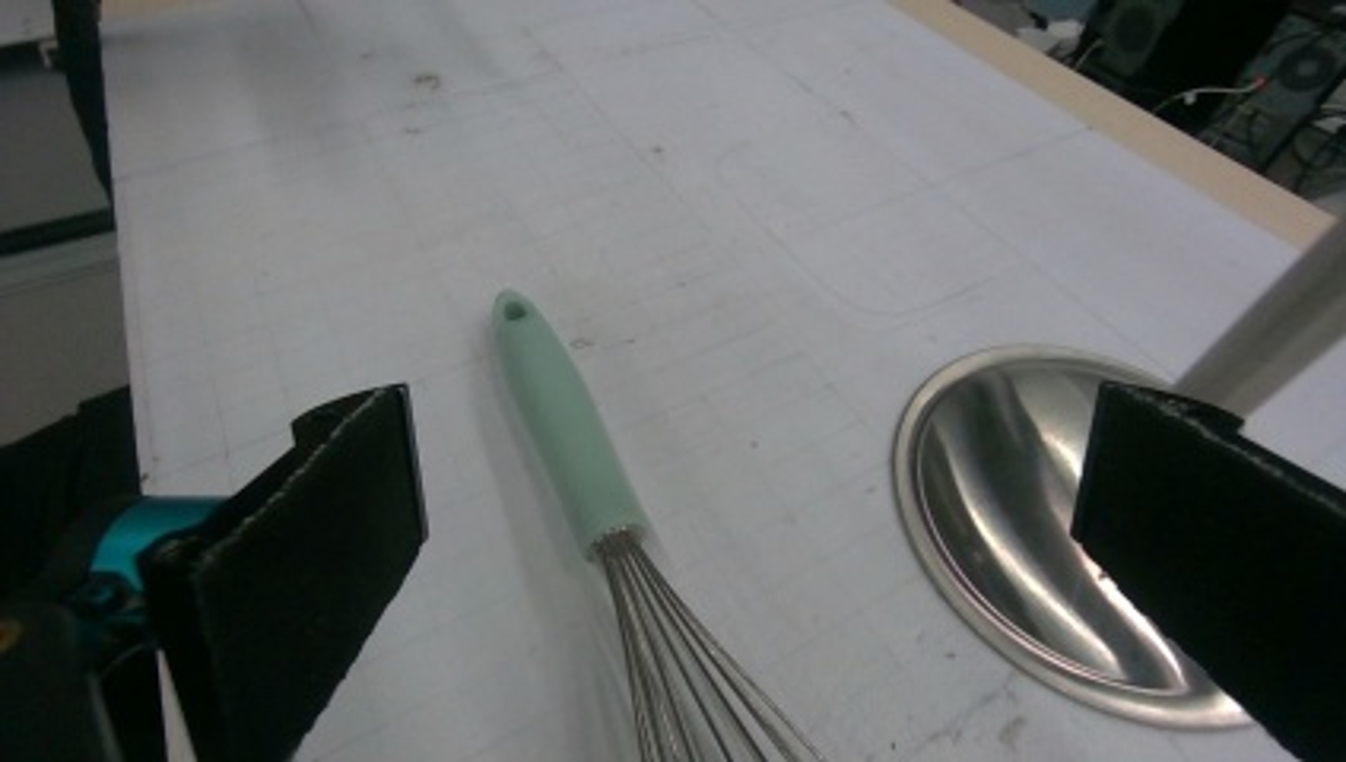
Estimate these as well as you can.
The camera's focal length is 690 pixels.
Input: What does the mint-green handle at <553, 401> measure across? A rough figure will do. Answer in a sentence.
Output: A gripper closing on the mint-green handle at <553, 401> needs an opening of about 2cm.
